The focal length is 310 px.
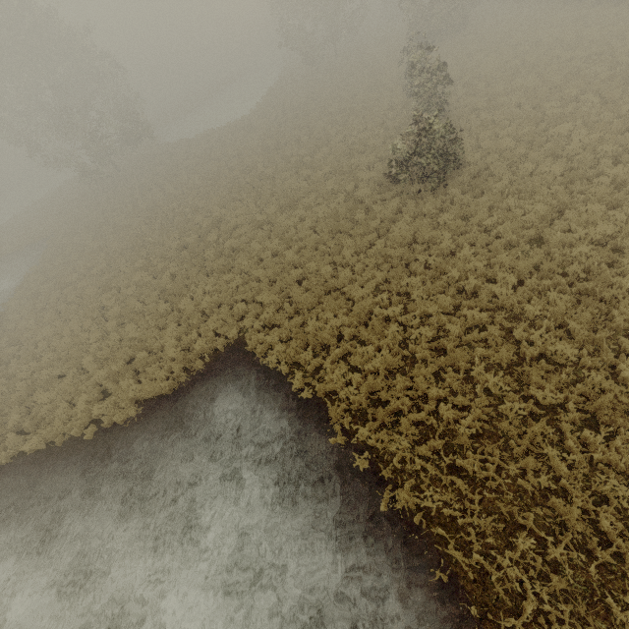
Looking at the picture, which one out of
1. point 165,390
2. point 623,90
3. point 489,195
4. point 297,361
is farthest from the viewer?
point 623,90

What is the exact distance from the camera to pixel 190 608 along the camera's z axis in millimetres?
7219

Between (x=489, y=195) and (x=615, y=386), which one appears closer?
(x=615, y=386)

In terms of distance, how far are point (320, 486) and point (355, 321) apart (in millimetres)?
4903

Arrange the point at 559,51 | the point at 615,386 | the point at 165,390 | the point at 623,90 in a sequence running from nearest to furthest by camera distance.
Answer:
the point at 615,386 → the point at 165,390 → the point at 623,90 → the point at 559,51

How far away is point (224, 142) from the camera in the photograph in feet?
101

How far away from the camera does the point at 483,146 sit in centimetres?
1477

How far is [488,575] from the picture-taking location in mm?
5773

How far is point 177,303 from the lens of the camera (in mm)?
14625

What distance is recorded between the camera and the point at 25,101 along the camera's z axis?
105 ft

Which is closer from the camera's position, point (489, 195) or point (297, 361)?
point (297, 361)

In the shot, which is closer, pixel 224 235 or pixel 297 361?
pixel 297 361

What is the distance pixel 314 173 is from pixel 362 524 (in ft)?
59.6

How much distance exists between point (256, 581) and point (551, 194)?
14476mm

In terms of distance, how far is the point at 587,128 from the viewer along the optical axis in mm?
13383

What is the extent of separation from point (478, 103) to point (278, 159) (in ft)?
42.8

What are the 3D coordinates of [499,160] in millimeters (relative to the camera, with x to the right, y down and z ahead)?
(7980, -6625, 13547)

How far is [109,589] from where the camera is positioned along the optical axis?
8047mm

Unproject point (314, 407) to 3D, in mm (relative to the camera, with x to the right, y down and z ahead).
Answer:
(-14, 2739, 9273)

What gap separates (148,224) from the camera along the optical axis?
24000 mm

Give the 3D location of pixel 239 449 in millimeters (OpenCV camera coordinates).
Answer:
(-2226, 4001, 9312)

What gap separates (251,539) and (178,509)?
2.49 m
